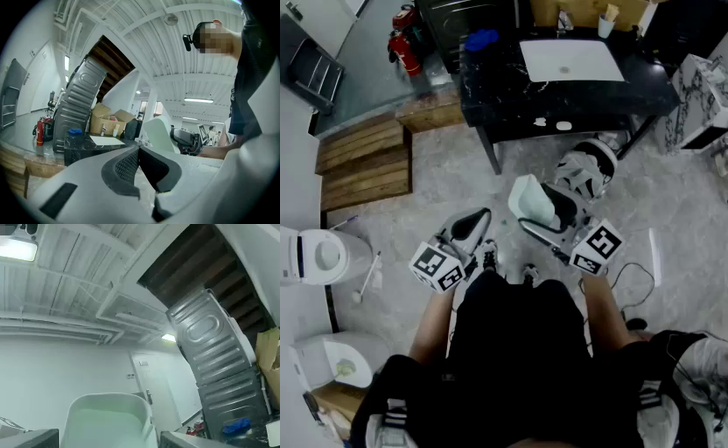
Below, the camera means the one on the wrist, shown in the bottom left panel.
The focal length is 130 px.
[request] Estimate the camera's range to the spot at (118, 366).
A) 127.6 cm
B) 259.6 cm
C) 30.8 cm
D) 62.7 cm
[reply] B) 259.6 cm
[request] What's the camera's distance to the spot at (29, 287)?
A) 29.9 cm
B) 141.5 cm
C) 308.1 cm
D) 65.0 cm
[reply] B) 141.5 cm
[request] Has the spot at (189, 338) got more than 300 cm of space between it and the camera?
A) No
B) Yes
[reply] A) No
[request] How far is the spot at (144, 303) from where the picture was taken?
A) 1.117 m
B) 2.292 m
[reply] B) 2.292 m
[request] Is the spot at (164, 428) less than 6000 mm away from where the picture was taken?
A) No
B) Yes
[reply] B) Yes
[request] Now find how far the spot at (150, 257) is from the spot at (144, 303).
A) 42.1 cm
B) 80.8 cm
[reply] B) 80.8 cm
